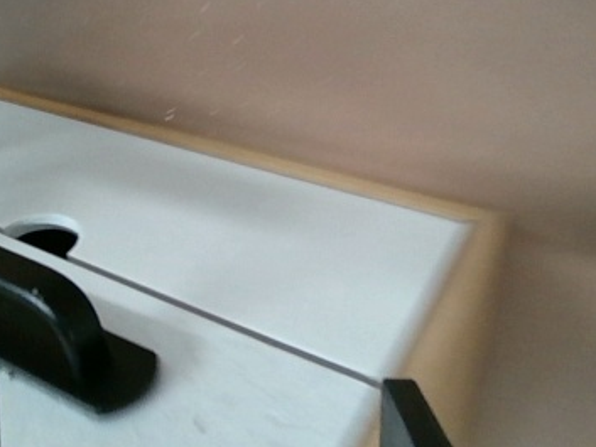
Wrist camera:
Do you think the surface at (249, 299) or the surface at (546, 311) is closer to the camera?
The surface at (249, 299)
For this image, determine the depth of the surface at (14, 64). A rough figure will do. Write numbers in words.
Thirty-eight centimetres
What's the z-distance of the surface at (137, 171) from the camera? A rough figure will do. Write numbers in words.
Thirty-one centimetres
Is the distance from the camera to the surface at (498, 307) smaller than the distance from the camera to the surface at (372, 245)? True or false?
False
